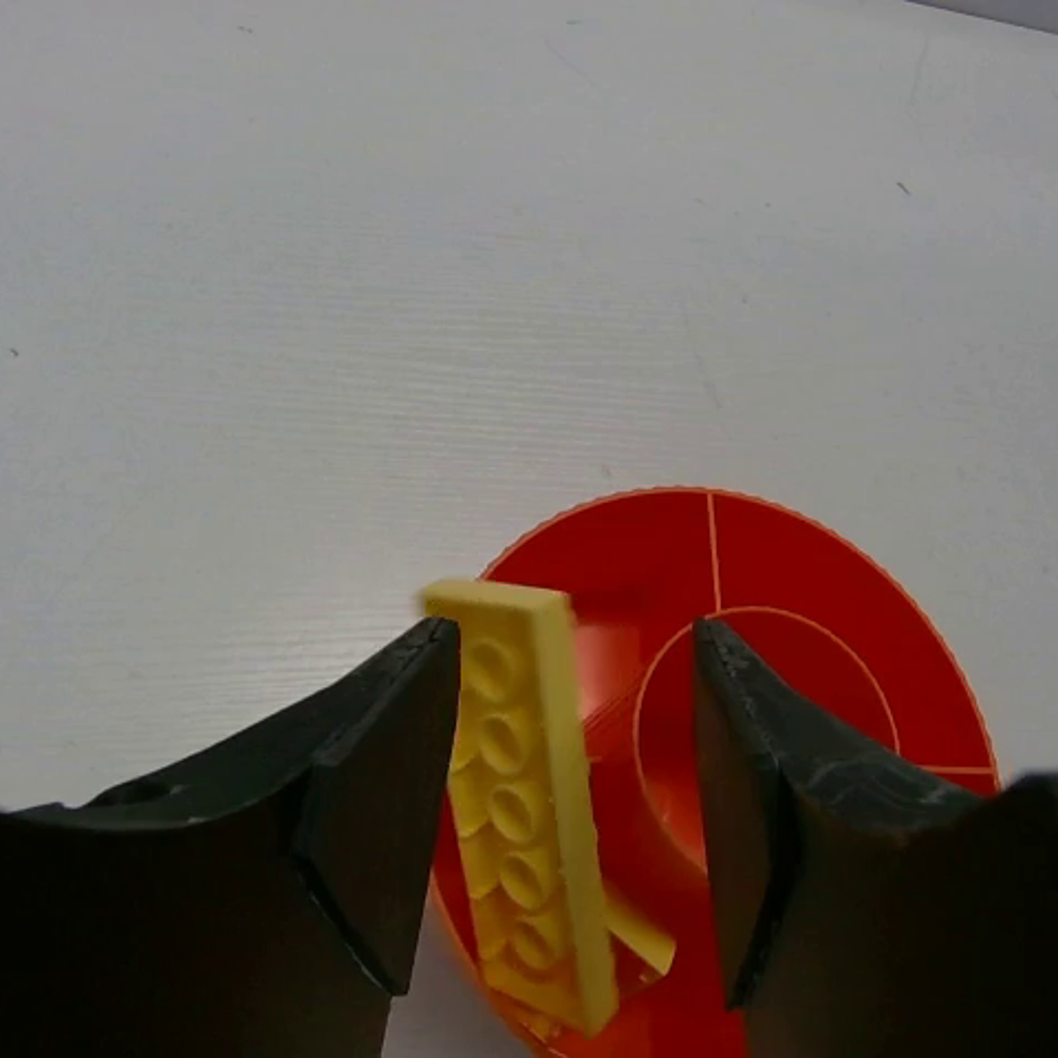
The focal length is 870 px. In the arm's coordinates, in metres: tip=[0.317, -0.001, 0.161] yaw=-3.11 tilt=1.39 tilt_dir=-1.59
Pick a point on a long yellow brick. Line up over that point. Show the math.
Long yellow brick: pixel (521, 818)
Spot straight below the gripper: (571, 634)
Error right in the image ≈ -0.003 m
Error up in the image ≈ -0.027 m
Image right, in the arm's axes = (cos(yaw), sin(yaw)) = (cos(-3.11), sin(-3.11)) = (-1.000, -0.032)
Image up, in the arm's axes = (-sin(yaw), cos(yaw)) = (0.032, -1.000)
Move = error right * image right + error up * image up = -0.003 * (-1.000, -0.032) + (-0.027) * (0.032, -1.000) = (0.002, 0.027) m
Goal = tip + move = (0.317, -0.001) + (0.002, 0.027) = (0.319, 0.026) m
Length of the move = sqrt(0.002^2 + 0.027^2) = 0.027 m
Already lined up (within 0.02 m)? 0.027 >= 0.02, so no
